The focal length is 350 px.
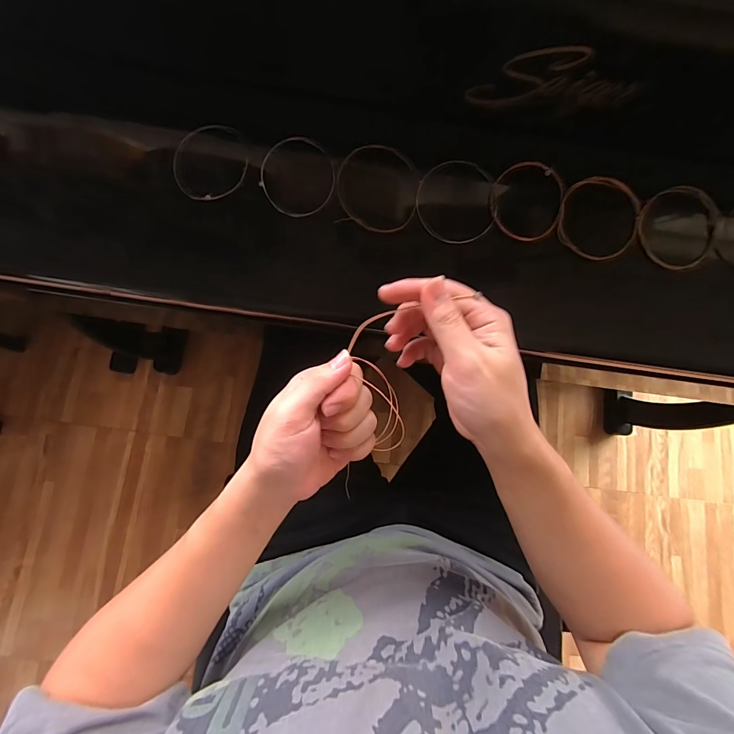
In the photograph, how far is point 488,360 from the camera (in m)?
0.213

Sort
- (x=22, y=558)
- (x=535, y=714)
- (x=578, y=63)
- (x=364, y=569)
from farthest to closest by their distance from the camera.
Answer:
1. (x=22, y=558)
2. (x=364, y=569)
3. (x=578, y=63)
4. (x=535, y=714)

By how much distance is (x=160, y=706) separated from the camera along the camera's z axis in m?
0.253

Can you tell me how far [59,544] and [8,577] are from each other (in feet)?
0.466

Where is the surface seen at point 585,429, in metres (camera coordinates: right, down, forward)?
(0.640, 0.184, 1.039)

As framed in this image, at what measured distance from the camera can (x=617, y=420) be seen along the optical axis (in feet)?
3.302

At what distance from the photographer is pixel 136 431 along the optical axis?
3.346 ft

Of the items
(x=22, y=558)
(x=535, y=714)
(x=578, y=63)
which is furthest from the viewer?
(x=22, y=558)

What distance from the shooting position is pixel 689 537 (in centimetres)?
99.3

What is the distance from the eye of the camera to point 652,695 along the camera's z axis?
22.8 centimetres

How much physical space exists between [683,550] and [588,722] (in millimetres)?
1148

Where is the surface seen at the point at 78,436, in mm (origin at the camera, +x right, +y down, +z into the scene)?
(-826, 200, 1014)

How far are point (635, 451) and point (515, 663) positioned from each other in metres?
1.068

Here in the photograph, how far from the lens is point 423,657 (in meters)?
0.257

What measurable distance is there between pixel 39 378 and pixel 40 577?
21.63 inches

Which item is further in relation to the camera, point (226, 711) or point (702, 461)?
point (702, 461)

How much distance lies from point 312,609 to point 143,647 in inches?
4.87

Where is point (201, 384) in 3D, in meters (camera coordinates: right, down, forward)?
(-0.509, 0.054, 1.092)

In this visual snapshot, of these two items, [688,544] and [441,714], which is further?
[688,544]

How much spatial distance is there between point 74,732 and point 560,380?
46.46 inches

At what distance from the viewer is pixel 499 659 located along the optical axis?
9.10 inches

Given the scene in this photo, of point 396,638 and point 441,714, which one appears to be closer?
point 441,714

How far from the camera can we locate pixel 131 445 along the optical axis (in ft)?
3.321
